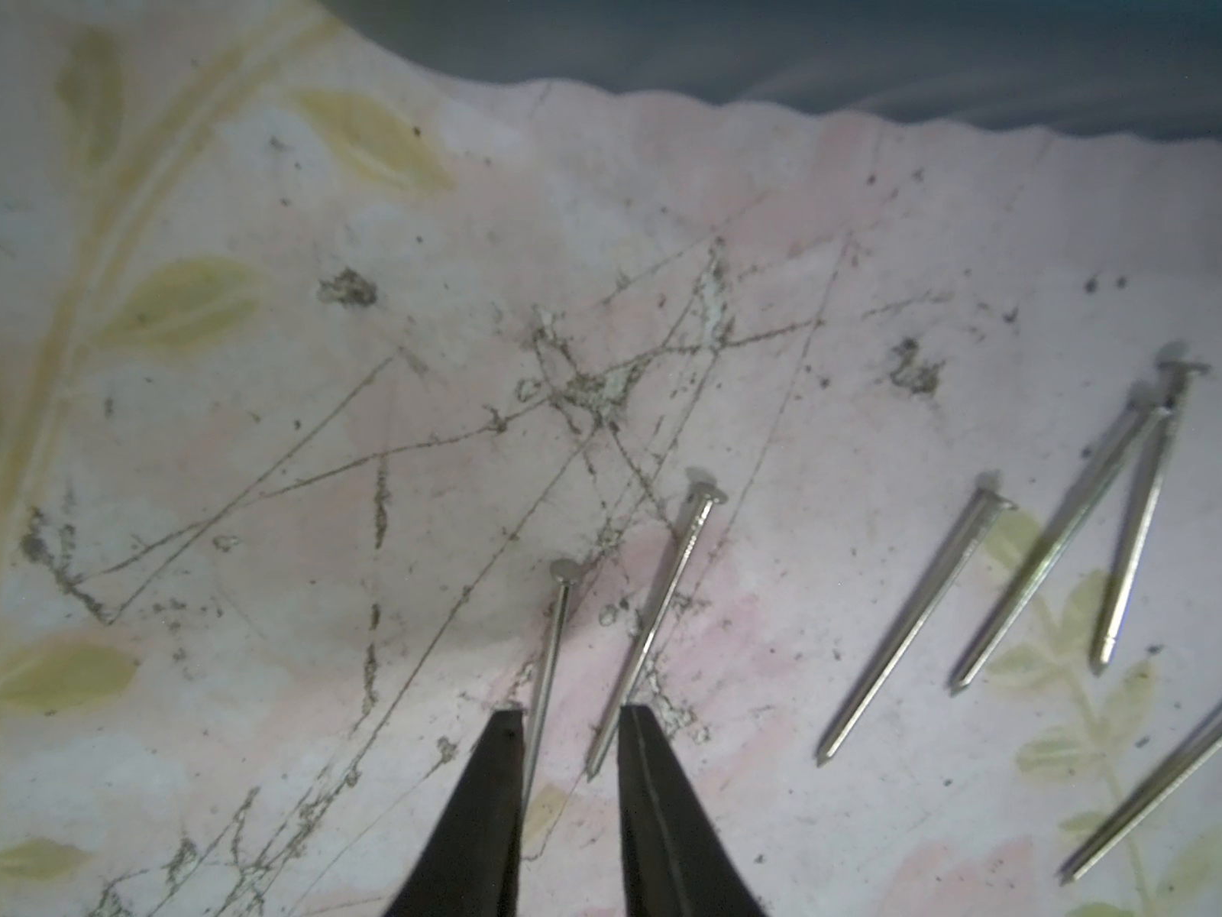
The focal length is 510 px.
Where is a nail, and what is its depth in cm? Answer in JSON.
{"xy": [706, 494], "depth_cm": 10.5}
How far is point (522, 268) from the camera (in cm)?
9.4
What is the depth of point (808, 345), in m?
0.102
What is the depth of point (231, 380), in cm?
9.5
